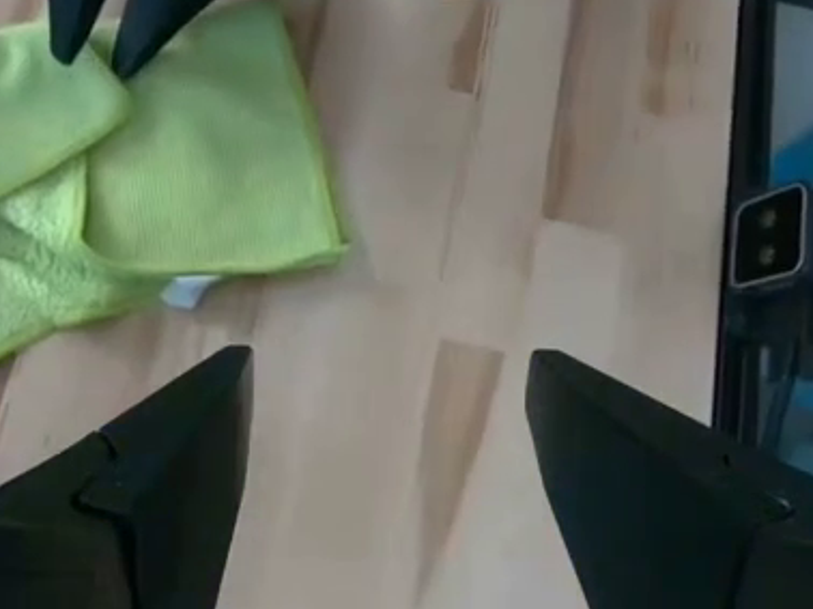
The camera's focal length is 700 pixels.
What's the camera depth reading for the lime towel at pixel (35,192)? Give it in centimetres. Digits only.
31.5

Relative to the gripper, how far over to the left or right is the lime towel at pixel (35,192)? Give it in centimetres.
left: 15.0

